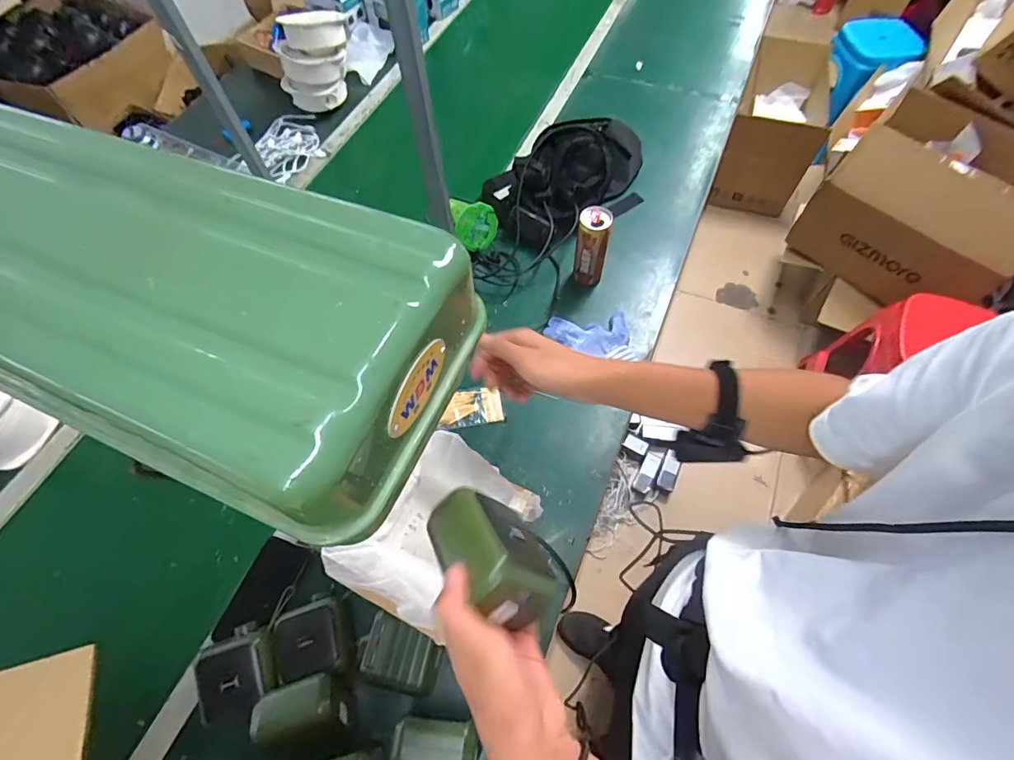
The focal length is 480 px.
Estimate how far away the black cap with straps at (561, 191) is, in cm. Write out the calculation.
Edge pixels: (500, 227), (628, 127)
Physical span ≈ 33.3 cm
Apparent span = sqrt((628 - 500)^2 + (227 - 127)^2) = 162 px
Distance = focal length * physical span / apparent span = 480 * 33.3 / 162 = 98.7 cm
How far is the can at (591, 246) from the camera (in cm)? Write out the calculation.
Edge pixels: (598, 206), (582, 286)
Physical span ≈ 14.7 cm
Apparent span = sqrt((598 - 582)^2 + (286 - 206)^2) = 82 px
Distance = focal length * physical span / apparent span = 480 * 14.7 / 82 = 86.0 cm
